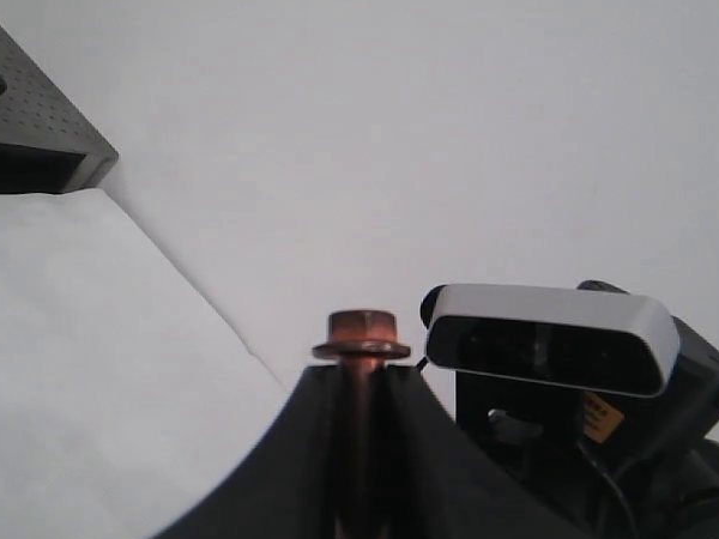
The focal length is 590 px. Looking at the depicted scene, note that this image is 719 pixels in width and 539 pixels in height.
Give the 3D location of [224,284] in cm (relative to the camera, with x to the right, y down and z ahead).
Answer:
(-19.7, 2.2, 86.5)

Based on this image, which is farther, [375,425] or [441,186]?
[441,186]

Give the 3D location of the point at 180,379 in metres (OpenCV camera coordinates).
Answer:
(-0.208, 0.127, 0.692)

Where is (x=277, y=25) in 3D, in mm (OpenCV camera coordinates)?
(-111, -329, 790)

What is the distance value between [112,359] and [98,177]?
36.5cm

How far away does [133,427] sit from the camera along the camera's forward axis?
0.58m

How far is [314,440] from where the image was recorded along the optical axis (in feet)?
0.29

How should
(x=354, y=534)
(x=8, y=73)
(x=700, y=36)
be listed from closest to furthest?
(x=354, y=534), (x=700, y=36), (x=8, y=73)

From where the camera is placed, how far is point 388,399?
10.3cm

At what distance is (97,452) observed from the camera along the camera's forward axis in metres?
0.53

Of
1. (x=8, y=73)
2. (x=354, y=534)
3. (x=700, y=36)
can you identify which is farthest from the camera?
(x=8, y=73)

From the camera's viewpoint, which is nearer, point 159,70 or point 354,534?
point 354,534

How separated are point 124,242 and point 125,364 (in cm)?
24.3

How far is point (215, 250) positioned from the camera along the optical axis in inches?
33.91

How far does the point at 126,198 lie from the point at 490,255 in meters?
0.54

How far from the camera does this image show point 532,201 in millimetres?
747

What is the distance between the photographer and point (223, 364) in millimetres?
786

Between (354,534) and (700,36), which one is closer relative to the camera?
(354,534)

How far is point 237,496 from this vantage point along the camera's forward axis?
73 millimetres

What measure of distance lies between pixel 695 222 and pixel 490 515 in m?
0.75

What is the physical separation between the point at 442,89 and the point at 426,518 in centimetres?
73.6

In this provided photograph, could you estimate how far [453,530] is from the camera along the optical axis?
0.07 m

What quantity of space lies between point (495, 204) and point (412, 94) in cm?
17.8
